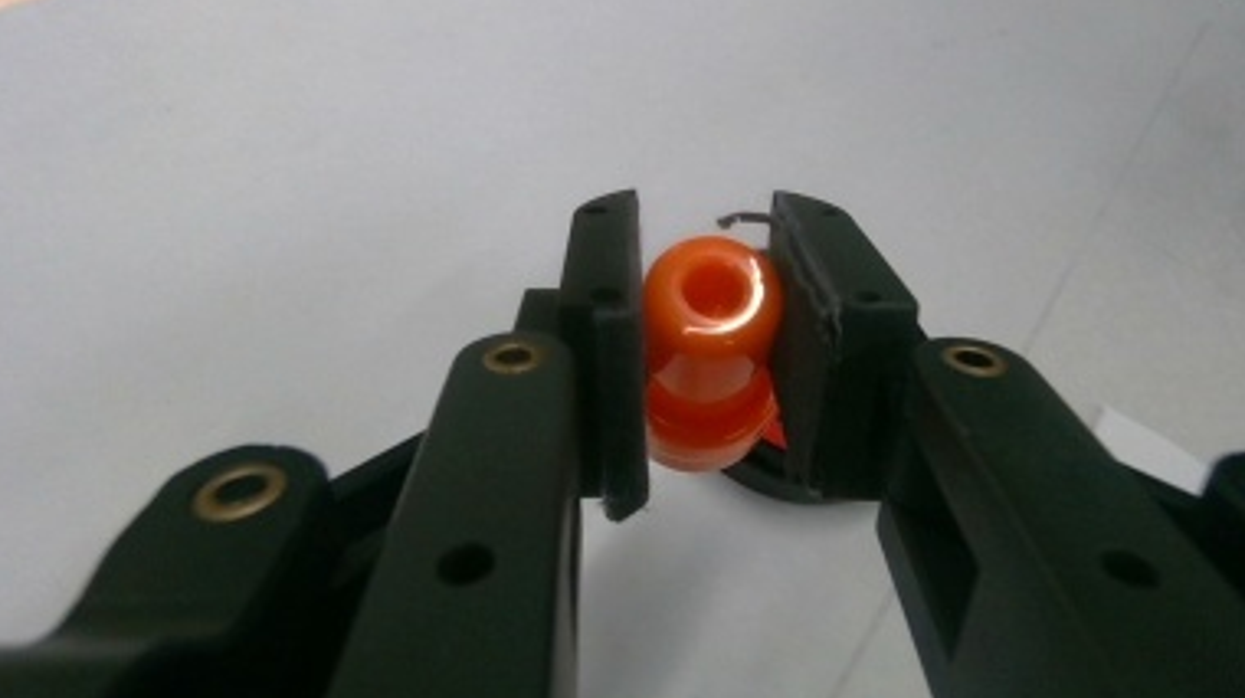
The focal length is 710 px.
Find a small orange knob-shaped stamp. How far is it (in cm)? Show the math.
Pixel: (709, 280)
Edges: (712, 237), (712, 470)
Apparent size = 470 - 237 = 233 px
True size ≈ 3.6 cm
Depth = focal length * true size / apparent size = 710 * 3.6 / 233 = 11.0 cm
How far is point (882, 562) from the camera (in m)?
0.158
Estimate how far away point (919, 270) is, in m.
0.215
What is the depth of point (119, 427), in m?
0.147
